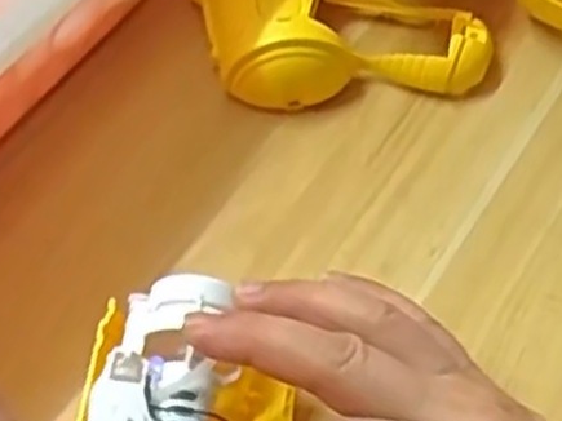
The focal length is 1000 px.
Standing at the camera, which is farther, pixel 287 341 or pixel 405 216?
pixel 405 216

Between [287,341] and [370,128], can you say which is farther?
[370,128]

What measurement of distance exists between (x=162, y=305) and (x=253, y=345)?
4.8 cm

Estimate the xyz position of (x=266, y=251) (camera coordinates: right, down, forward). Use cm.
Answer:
(-0.5, 1.6, 39.9)

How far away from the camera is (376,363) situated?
29.9 cm

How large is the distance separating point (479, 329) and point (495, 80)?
0.119 m

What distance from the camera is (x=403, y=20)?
1.495 feet

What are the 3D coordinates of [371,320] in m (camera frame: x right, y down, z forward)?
(0.028, 0.034, 0.311)

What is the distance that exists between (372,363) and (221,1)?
0.205m

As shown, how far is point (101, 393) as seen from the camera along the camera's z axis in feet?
1.090

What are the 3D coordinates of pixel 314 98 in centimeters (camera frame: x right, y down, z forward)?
(1.5, -4.8, 42.8)

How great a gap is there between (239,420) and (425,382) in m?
0.080

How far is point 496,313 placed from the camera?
383 millimetres

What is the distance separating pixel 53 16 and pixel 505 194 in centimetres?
19.2

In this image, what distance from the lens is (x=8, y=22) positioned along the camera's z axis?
36.6cm

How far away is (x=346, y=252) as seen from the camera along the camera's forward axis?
1.304 ft

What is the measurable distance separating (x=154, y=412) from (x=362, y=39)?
8.32 inches

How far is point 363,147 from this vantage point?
420mm

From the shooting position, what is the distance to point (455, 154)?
0.420 metres

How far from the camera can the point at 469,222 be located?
401mm
